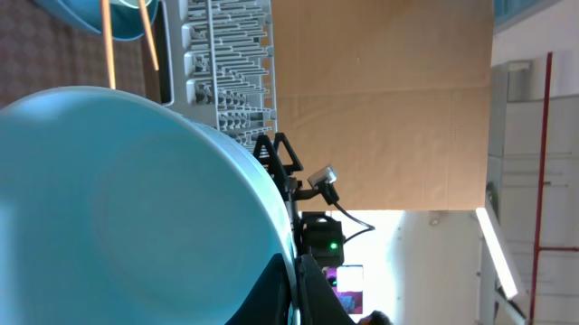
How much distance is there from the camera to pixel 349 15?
95.5 cm

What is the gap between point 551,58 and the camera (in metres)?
2.845

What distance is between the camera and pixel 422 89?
977mm

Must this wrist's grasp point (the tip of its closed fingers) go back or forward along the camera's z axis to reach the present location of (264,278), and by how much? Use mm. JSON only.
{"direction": "back", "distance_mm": 22}

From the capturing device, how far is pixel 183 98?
441 millimetres

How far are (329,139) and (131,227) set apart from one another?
91.6 cm

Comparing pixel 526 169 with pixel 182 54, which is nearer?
pixel 182 54

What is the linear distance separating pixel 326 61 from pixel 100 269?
95.5 centimetres

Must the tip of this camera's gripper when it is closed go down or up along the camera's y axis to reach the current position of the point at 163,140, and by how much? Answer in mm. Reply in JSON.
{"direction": "up", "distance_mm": 43}

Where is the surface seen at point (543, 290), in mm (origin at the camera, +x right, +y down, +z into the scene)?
(2764, 1402, 3196)

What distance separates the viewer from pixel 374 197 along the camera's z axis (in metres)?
1.042

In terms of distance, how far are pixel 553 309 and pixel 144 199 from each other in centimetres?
456.5

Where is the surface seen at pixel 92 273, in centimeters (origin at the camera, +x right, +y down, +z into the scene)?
(-9.2, 5.2, 13.5)

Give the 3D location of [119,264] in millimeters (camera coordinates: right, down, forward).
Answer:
(-83, 49, 140)

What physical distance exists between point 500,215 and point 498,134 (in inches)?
34.44

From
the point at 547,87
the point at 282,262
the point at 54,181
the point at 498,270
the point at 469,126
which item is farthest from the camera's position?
the point at 498,270

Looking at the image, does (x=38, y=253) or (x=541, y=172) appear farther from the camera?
(x=541, y=172)

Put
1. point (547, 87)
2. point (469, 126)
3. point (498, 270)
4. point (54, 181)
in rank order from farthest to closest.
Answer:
1. point (498, 270)
2. point (547, 87)
3. point (469, 126)
4. point (54, 181)

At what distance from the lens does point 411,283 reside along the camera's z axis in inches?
131.18

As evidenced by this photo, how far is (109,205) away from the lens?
0.443 ft

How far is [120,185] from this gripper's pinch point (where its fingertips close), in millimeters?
88

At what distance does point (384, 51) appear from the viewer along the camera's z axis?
0.965 metres

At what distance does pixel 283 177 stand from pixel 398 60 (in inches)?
29.48

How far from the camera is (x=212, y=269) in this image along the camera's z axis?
0.138m

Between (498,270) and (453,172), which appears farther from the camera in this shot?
(498,270)

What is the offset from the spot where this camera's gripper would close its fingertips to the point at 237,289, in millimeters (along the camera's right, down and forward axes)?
(-24, 26, 42)

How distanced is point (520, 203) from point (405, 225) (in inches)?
48.41
